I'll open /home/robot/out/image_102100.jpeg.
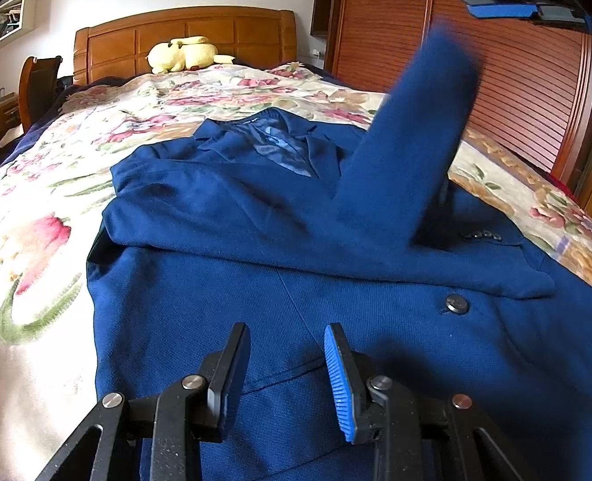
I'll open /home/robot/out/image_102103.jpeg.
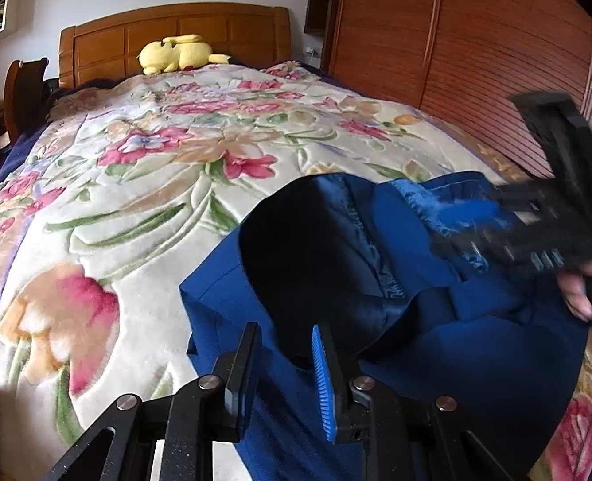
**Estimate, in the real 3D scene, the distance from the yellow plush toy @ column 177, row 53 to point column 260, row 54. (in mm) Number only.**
577

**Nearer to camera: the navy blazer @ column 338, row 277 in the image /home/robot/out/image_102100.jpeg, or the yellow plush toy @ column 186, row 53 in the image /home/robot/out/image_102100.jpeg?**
navy blazer

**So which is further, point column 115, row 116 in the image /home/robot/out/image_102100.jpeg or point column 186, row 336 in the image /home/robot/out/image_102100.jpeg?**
point column 115, row 116 in the image /home/robot/out/image_102100.jpeg

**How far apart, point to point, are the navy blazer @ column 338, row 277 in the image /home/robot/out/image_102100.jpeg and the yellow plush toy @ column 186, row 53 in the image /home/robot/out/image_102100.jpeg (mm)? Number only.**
1482

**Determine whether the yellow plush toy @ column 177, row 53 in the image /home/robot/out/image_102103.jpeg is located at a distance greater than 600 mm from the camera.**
Yes

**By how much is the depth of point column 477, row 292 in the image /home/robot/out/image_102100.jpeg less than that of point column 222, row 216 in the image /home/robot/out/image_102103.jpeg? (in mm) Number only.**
125

